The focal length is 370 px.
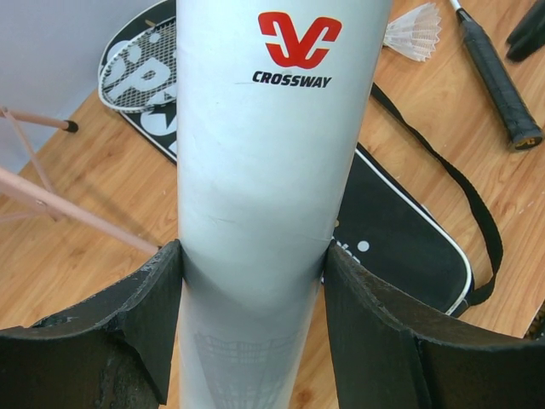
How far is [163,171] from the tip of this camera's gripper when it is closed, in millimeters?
390

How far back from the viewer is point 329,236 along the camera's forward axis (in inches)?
5.18

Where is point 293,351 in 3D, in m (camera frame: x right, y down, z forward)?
(0.009, 0.063, 0.157)

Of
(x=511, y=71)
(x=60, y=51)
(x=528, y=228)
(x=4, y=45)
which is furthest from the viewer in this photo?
(x=60, y=51)

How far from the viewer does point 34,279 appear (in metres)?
0.491

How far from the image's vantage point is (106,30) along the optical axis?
64.3cm

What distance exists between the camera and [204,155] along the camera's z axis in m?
0.108

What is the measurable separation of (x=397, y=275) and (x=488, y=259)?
0.274 ft

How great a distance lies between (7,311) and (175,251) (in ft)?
1.630

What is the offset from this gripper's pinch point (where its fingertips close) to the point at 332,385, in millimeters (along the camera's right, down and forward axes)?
(60, 143, 178)

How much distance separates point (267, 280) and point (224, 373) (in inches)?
2.21

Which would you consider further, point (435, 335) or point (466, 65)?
point (466, 65)

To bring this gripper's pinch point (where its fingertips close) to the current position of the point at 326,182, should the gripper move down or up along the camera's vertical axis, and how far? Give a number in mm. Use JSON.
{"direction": "up", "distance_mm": 25}

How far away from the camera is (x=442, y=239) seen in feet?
1.092

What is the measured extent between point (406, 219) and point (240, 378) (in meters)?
0.252

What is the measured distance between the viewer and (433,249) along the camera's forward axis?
332 millimetres

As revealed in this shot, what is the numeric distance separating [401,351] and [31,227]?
0.608 metres

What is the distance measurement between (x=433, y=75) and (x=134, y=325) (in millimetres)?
462

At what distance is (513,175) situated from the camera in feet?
1.189

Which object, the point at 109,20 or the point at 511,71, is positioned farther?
the point at 109,20

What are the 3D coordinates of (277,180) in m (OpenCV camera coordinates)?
(0.001, -0.007, 0.106)

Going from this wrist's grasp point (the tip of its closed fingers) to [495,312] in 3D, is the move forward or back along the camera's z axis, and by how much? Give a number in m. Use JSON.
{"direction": "forward", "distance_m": 0.167}

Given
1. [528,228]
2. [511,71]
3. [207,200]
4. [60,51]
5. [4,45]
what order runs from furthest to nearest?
[60,51] > [4,45] > [511,71] > [528,228] > [207,200]

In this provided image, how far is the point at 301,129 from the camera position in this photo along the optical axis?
0.327 feet

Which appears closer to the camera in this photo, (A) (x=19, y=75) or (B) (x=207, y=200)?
(B) (x=207, y=200)

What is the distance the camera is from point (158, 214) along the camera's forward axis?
1.559 feet

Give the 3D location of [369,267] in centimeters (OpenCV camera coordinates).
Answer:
(9.0, 5.9, 34.7)
